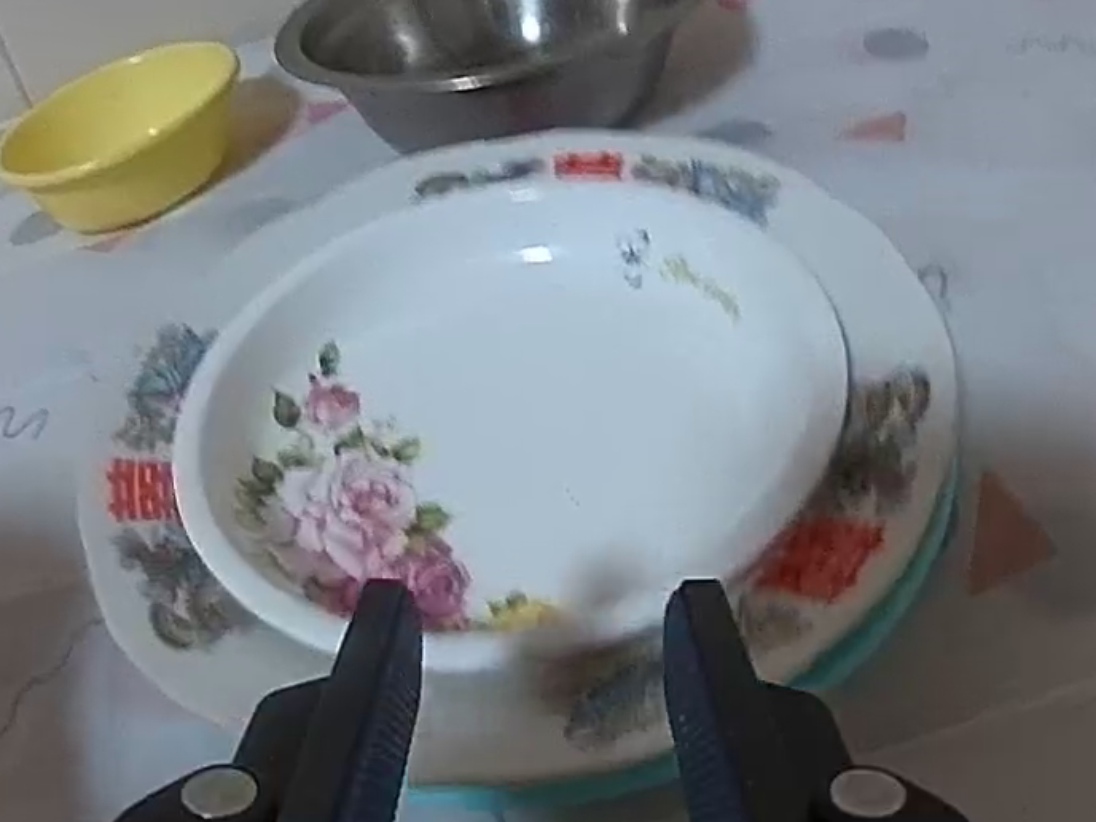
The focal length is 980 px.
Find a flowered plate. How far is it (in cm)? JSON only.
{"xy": [529, 402], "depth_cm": 24.2}
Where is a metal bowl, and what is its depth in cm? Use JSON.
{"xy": [547, 21], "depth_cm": 40.7}
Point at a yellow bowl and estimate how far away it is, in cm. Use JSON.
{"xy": [140, 158], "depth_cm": 35.2}
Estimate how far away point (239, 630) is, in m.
0.18
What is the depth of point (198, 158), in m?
0.38
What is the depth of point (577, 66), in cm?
31.2
